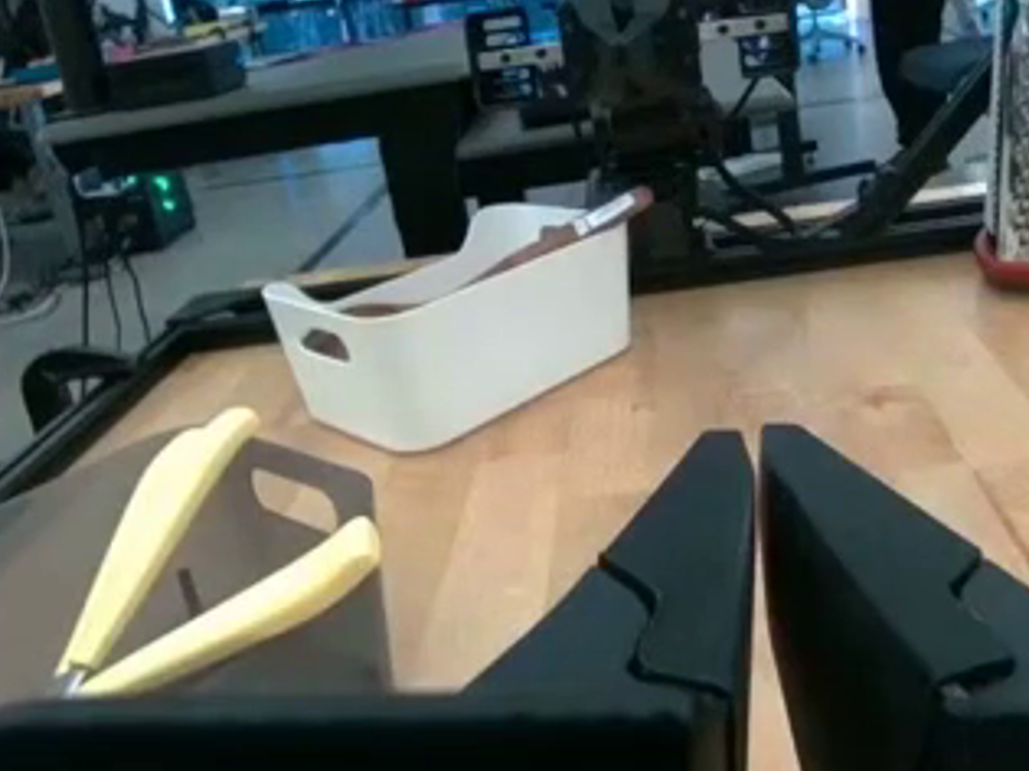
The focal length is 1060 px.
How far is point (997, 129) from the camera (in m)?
0.661
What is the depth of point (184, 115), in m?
1.092
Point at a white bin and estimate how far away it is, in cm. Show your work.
Pixel: (455, 360)
Edge pixels: (302, 384), (625, 268)
Size in the image = sqrt((625 - 302)^2 + (384 - 268)^2) = 343 px
Real size: about 19.9 cm
Depth = focal length * real size / size in the image = 1060 * 19.9 / 343 = 61.5 cm
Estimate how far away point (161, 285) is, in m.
3.859
